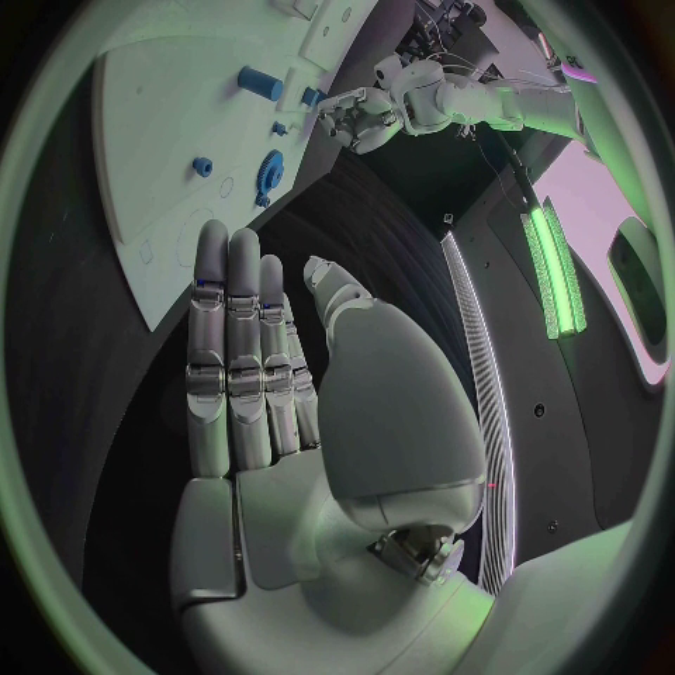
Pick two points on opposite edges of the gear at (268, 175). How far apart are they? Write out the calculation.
True span: about 8.1 cm
Endpoints: (256, 203), (280, 152)
Span in pixels = sqrt((280 - 256)^2 + (203 - 152)^2) = 56 px
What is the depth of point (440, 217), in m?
2.448
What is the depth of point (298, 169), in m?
0.397
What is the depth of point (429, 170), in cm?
206.0
